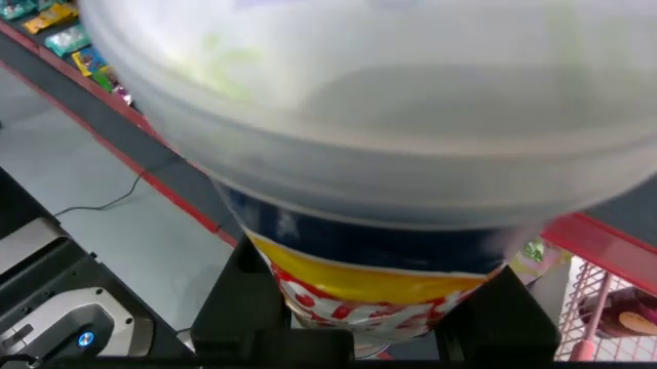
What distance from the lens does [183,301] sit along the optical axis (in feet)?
3.780

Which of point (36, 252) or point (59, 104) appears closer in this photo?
point (36, 252)

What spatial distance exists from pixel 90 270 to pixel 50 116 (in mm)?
1597

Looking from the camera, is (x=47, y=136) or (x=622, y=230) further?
(x=47, y=136)

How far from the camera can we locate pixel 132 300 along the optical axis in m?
0.411

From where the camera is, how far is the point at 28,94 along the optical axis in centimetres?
167.1

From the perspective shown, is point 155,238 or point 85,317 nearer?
point 85,317

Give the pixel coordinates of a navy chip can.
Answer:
[359,256]

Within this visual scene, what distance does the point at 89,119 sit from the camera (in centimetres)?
148.3

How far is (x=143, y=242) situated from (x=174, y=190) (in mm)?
224

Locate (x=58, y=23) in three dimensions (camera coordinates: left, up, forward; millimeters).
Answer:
(960, 574, 1196)

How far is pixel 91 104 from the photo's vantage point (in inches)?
59.68

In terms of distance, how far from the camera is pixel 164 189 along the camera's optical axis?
1.325 meters

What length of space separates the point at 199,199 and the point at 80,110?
773 mm

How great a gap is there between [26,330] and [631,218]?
61.3 cm

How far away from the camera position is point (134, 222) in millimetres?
1312

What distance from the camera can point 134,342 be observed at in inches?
14.72

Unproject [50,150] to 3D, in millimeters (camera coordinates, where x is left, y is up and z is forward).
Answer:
(1237, 152, 1499)
